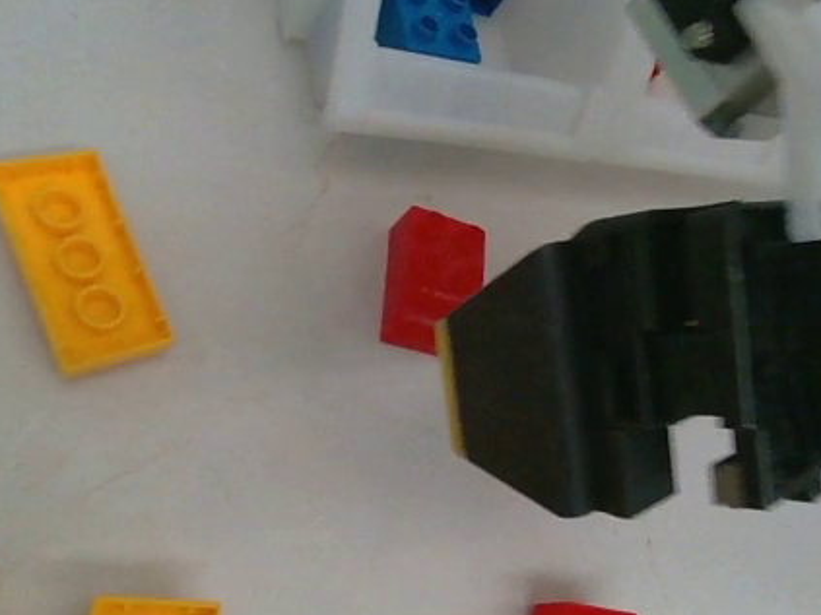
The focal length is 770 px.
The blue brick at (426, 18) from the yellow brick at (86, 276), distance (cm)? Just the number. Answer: 14.8
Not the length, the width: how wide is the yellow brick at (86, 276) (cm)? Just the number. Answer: 3.1
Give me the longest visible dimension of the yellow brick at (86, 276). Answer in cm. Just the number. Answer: 6.5
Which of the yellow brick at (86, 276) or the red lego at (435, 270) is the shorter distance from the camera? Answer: yellow brick
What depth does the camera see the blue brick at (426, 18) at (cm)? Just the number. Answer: 27.0
